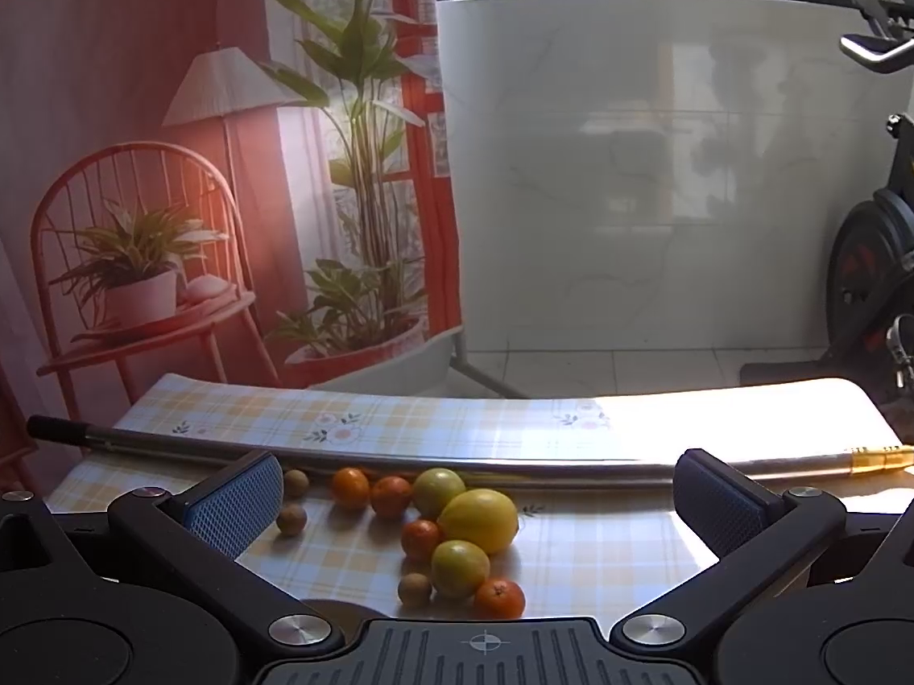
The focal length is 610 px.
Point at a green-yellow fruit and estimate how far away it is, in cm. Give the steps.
Position in the image: (481, 515)
Edges: (446, 505), (517, 531)
Span in the image = √((517 − 446)² + (531 − 505)²) = 76 px
Real span ≈ 6.1 cm
Distance from the camera = focal length × real span / span in the image = 610 × 6.1 / 76 = 49.0 cm
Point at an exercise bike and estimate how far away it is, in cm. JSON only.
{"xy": [897, 326], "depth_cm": 78.0}
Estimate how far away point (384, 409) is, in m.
0.698
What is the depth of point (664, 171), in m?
1.467
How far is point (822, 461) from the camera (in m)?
0.496
